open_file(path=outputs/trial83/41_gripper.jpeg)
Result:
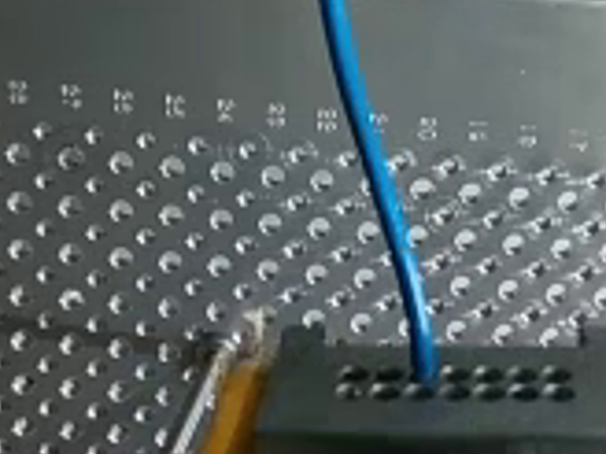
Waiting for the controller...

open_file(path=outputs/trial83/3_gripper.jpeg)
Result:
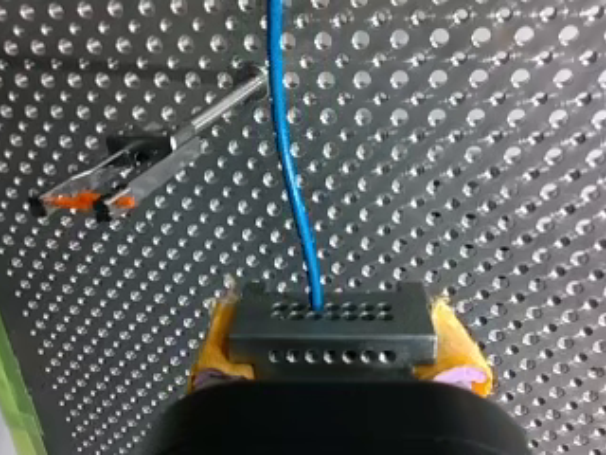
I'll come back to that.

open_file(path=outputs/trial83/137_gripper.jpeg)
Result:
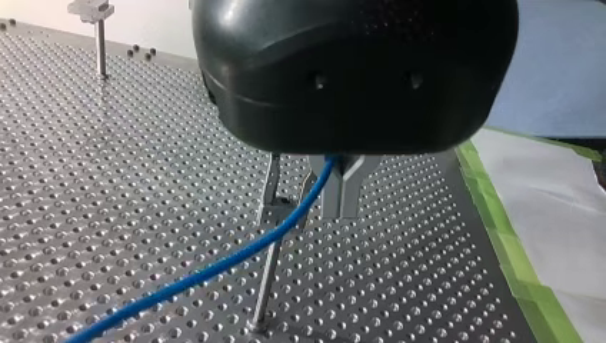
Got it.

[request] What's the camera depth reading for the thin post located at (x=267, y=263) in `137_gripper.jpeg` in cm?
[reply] 30.9
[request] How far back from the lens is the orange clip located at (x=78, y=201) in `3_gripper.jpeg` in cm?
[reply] 19.0
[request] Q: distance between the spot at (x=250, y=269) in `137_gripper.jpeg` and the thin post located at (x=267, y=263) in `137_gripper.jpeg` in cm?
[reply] 8.9
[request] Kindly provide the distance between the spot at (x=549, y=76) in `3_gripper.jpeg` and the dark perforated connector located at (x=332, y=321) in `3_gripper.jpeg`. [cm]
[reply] 22.0
